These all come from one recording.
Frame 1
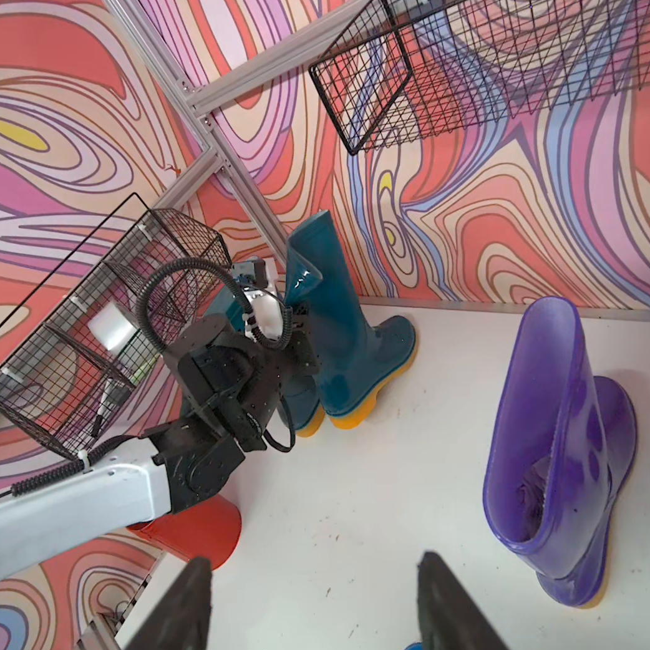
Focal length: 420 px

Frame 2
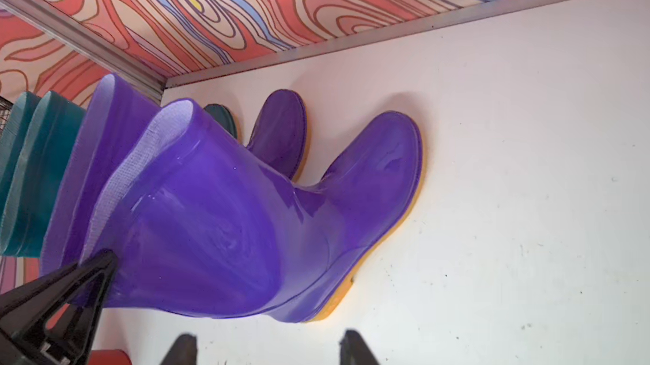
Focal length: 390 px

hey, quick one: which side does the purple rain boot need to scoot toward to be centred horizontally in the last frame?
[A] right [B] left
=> A
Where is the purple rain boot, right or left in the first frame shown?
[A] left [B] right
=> B
